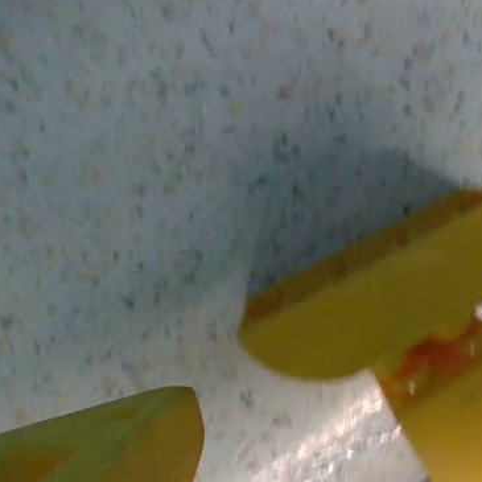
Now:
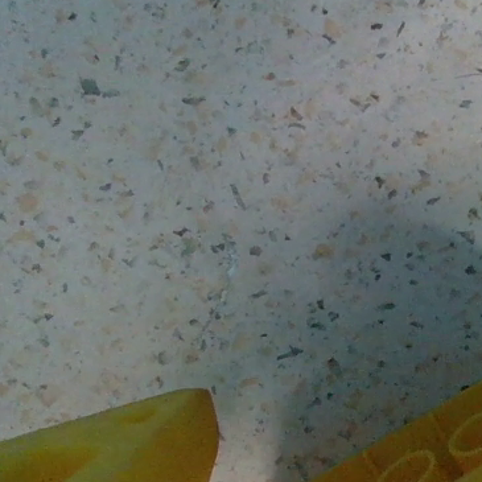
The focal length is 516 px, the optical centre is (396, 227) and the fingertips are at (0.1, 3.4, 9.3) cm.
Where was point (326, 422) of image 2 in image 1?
[292, 241]
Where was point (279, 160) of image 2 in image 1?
[243, 12]
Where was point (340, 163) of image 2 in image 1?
[297, 15]
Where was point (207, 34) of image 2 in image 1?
out of view
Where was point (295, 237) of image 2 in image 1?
[259, 78]
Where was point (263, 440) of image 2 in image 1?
[237, 259]
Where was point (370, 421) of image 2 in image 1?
[329, 238]
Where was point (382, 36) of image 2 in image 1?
out of view
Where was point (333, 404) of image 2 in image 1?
[297, 226]
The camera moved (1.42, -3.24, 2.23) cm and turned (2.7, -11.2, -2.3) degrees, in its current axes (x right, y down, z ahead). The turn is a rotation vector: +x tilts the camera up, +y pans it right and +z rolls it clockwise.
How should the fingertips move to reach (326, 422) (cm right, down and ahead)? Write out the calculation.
In image 1: (292, 241)
Lens distortion: small
Corrected for the turn = (292, 241) rotated by (-2.7, 11.2, 2.3) degrees = (393, 263)
Parallax in y = 263 - 422 = -159 px
Pixels from centre = 263 - 227 = 36 px
Depth = (focal length * move down - pixels from centre * move ahead) / parallax = (516 * (-3.24) - 36 * 2.23) / (-159) = (-1671.84 - 80.28) / (-159) = -1752.12 / (-159) = 11.0 cm
Right of the camera = (x - centre x) * depth / focal length = (326 - 396) * 11.0 / 516 = -1.5 cm
Down from the camera = (y - centre y) * depth / focal length = (422 - 227) * 11.0 / 516 = 4.2 cm
Offset = (right, down, depth) - fingertips = (-1.5, 4.2, 11.0) - (0.1, 3.4, 9.3) = (-1.6, 0.8, 1.7) cm
Would the fingertips close on that exact spot? maybe
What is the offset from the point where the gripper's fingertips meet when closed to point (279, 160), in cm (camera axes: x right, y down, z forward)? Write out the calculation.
In image 1: (243, 12)
Lens distortion: small
Corrected for the turn = (243, 12) rotated by (-2.7, 11.2, 2.3) degrees = (357, 43)
Parallax in y = 43 - 160 = -117 px
Pixels from centre = 43 - 227 = -184 px
Depth = (focal length * move down - pixels from centre * move ahead) / parallax = (516 * (-3.24) - (-184) * 2.23) / (-117) = (-1671.84 - (-410.32)) / (-117) = -1261.52 / (-117) = 10.8 cm
Right of the camera = (x - centre x) * depth / focal length = (279 - 396) * 10.8 / 516 = -2.4 cm
Down from the camera = (y - centre y) * depth / focal length = (160 - 227) * 10.8 / 516 = -1.4 cm
Offset = (right, down, depth) - fingertips = (-2.4, -1.4, 10.8) - (0.1, 3.4, 9.3) = (-2.5, -4.8, 1.5) cm
Would the fingertips close on that exact spot? no
